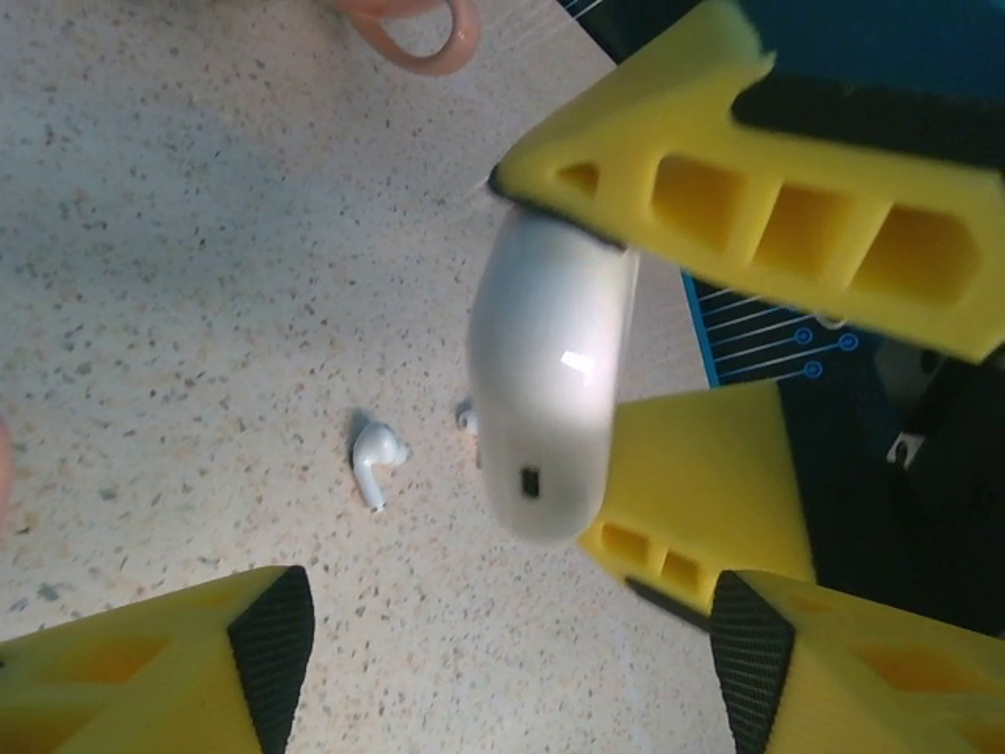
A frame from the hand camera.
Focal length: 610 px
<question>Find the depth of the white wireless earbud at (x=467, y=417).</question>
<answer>11.2 inches</answer>
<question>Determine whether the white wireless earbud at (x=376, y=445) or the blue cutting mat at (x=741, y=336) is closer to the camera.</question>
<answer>The white wireless earbud</answer>
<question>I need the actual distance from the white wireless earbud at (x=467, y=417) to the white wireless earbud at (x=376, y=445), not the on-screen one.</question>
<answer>2.5 inches</answer>
